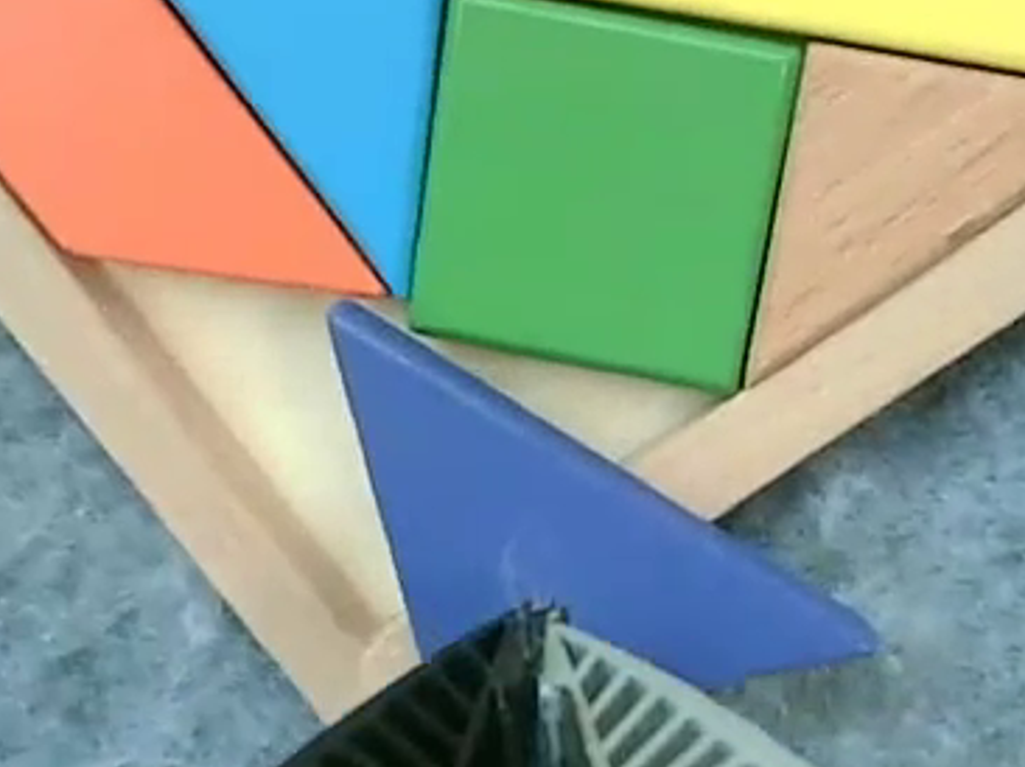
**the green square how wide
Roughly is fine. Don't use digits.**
Four centimetres.

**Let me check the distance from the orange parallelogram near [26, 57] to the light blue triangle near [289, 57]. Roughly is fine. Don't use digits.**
Three centimetres.

